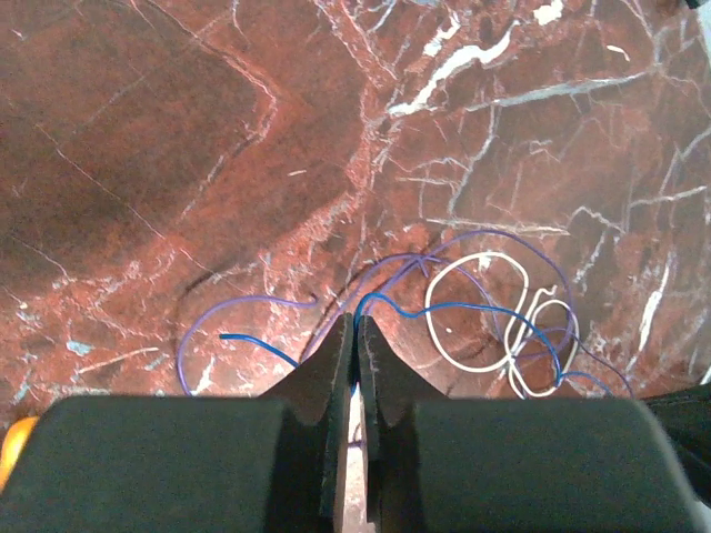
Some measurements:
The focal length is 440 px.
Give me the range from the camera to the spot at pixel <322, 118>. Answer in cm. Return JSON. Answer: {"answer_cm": 22.1}
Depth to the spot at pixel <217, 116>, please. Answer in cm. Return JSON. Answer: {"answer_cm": 19.5}
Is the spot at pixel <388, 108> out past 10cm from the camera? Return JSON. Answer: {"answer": true}
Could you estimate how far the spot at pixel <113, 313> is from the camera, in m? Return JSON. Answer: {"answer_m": 0.180}
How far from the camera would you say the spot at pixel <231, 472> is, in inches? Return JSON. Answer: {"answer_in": 1.2}
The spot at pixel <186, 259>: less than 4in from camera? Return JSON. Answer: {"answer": false}
